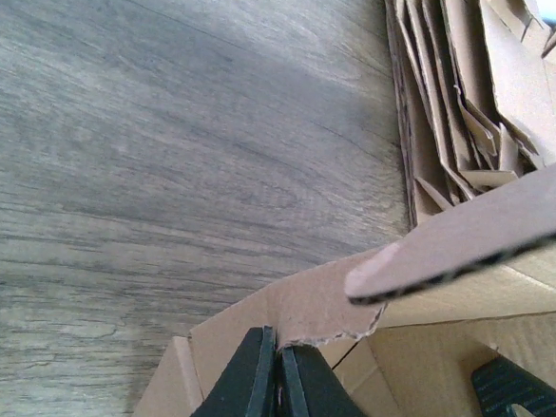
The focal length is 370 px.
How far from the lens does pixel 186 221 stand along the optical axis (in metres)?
0.207

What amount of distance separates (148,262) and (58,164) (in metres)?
0.064

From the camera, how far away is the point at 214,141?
0.232m

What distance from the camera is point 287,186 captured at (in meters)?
0.254

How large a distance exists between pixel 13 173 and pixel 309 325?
6.26 inches

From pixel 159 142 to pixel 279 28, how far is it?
0.495ft

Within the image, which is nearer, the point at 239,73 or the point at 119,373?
the point at 119,373

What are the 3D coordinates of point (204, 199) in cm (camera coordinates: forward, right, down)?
(21.7, -4.3, -0.6)

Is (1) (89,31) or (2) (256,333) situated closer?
(2) (256,333)

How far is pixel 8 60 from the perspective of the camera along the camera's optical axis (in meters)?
0.179

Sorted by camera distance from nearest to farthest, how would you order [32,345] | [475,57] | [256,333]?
[256,333] < [32,345] < [475,57]

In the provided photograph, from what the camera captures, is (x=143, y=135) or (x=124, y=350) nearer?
(x=124, y=350)

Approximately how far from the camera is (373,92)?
1.119 feet

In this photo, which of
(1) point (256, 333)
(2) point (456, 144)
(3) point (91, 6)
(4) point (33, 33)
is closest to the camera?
(1) point (256, 333)

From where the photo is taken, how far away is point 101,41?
0.685ft

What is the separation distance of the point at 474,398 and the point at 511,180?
202 mm

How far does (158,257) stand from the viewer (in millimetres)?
193

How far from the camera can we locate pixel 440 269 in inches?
2.66

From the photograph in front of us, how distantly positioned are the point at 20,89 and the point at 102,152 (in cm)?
4.6

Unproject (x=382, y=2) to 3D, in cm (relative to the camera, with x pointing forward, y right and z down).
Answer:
(39.6, 11.1, -21.9)

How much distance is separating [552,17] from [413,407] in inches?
24.79

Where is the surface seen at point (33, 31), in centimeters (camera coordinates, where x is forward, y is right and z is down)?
(19.0, -12.6, -9.1)

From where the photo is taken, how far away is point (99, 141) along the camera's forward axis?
19.3cm
